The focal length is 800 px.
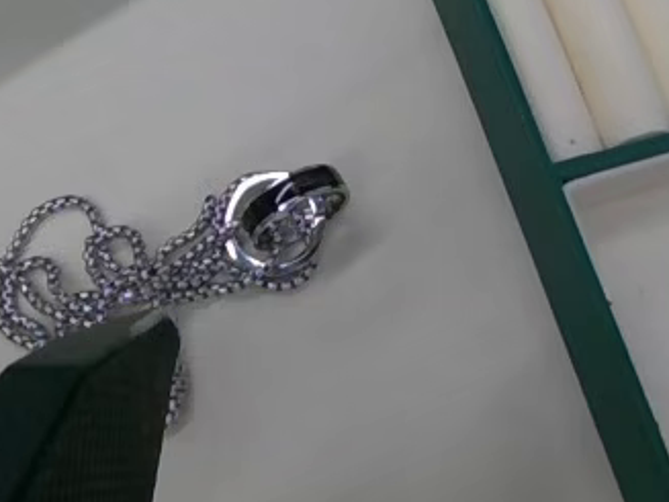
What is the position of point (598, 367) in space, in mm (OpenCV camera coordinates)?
(49, 22, 145)

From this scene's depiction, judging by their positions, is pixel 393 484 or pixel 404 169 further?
pixel 404 169

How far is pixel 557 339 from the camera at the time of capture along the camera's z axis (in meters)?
0.157

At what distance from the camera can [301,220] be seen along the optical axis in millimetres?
157

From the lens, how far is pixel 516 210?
0.165 m

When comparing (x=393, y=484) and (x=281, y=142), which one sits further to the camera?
(x=281, y=142)

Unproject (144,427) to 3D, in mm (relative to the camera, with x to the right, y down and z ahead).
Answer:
(-21, 19, 89)

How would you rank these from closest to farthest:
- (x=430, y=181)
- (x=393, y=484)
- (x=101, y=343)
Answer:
(x=101, y=343)
(x=393, y=484)
(x=430, y=181)

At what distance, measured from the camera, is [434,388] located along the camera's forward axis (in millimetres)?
155

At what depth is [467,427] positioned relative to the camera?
0.152 m

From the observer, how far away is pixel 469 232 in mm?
164

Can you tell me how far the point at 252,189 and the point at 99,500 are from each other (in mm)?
94

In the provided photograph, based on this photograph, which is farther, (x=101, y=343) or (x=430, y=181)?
(x=430, y=181)

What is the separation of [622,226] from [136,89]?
0.348 feet

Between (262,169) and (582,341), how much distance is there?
7.4 cm

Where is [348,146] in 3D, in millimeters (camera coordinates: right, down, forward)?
(3, -22, 171)

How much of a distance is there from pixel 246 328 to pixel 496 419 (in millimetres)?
52

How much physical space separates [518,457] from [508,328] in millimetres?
25

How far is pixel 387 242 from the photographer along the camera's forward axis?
16.4 cm

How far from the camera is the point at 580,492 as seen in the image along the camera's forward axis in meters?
0.148

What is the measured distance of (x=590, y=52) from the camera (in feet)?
0.521

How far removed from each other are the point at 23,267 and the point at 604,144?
0.117m

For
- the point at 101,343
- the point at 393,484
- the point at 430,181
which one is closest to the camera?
the point at 101,343
